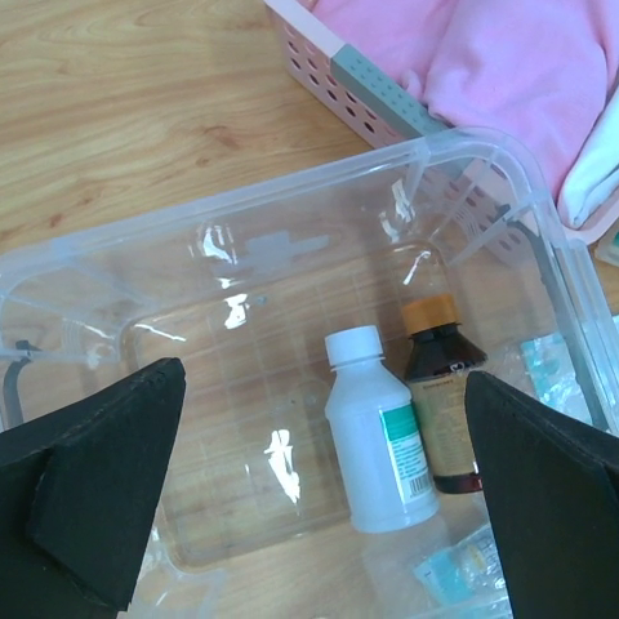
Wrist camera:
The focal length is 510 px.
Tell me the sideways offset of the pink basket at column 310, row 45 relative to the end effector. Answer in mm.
left 11 mm
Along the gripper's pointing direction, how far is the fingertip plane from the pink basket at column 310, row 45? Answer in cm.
17.7 cm
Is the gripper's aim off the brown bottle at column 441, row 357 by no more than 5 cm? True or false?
false
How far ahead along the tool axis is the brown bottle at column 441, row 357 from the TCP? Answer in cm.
6.6 cm
